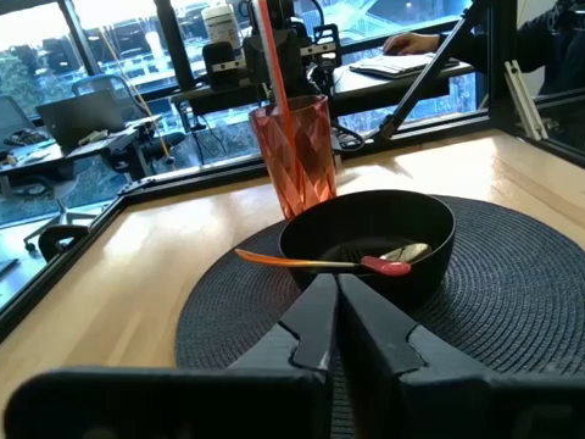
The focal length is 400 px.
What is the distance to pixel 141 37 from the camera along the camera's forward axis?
319.8cm

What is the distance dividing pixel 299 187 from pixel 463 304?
21.5 centimetres

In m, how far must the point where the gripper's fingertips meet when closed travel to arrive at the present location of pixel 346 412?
0.181

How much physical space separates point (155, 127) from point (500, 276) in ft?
8.491

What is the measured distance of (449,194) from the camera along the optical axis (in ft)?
1.698

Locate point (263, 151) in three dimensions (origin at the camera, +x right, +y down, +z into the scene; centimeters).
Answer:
(-3.2, -7.7, 45.0)

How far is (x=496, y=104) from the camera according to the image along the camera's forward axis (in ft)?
2.342

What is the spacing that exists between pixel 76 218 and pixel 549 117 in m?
3.231

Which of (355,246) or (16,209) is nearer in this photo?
(355,246)

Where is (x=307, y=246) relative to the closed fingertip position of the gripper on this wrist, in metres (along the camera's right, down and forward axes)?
(0.004, 0.008, 0.303)

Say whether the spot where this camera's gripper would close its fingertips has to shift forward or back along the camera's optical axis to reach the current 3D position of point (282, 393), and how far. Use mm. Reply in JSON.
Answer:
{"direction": "back", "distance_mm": 75}

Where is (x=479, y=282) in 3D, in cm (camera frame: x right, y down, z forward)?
(16.5, 5.5, 34.2)

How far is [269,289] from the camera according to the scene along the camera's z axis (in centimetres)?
40.4

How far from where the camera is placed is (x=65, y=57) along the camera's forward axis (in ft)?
10.621

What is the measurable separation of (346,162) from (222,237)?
29.0cm

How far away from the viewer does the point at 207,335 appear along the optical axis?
35.9 centimetres

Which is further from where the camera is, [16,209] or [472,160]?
[16,209]

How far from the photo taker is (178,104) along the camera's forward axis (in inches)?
45.82

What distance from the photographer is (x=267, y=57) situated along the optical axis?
0.444 metres

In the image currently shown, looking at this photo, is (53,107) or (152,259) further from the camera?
(53,107)

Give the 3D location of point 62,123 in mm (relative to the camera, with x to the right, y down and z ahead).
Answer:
(-1314, -548, 2269)

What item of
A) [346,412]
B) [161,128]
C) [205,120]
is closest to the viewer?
[346,412]

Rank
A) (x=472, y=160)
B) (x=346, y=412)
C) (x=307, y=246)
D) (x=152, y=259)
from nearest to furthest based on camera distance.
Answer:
(x=346, y=412)
(x=307, y=246)
(x=152, y=259)
(x=472, y=160)

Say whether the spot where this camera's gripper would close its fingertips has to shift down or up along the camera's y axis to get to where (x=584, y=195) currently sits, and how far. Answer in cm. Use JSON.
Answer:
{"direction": "up", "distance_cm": 4.7}

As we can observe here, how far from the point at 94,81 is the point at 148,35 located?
0.567m

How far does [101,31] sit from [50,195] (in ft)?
4.501

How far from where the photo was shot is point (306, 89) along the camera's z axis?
1.778 ft
